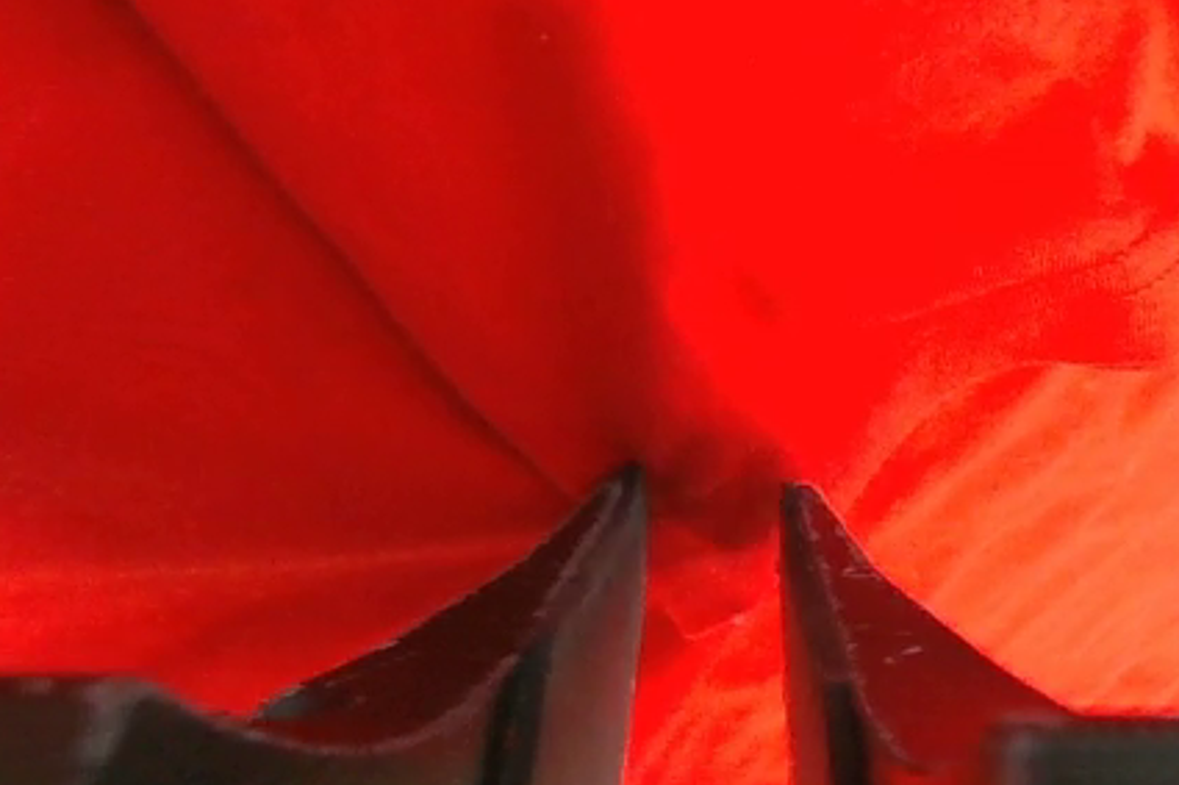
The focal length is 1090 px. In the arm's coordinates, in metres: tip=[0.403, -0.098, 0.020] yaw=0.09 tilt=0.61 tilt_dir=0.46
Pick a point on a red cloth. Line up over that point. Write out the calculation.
Red cloth: at (420, 115)
Where the gripper would land: (710, 501)
Offset right in the picture ≈ -0.028 m
Offset up in the picture ≈ 0.061 m
Picture right, in the arm's axes = (cos(yaw), sin(yaw)) = (cos(0.09), sin(0.09)) = (0.996, 0.090)
Picture up, in the arm's axes = (-sin(yaw), cos(yaw)) = (-0.090, 0.996)
Move = offset right * picture right + offset up * picture up = -0.028 * (0.996, 0.090) + 0.061 * (-0.090, 0.996) = (-0.033, 0.058) m
Target = tip + move = (0.403, -0.098) + (-0.033, 0.058) = (0.370, -0.040) m
Distance to move = sqrt((-0.033)^2 + 0.058^2) = 0.067 m
Lined up before moving (within 0.02 m)? 0.067 >= 0.02, so no
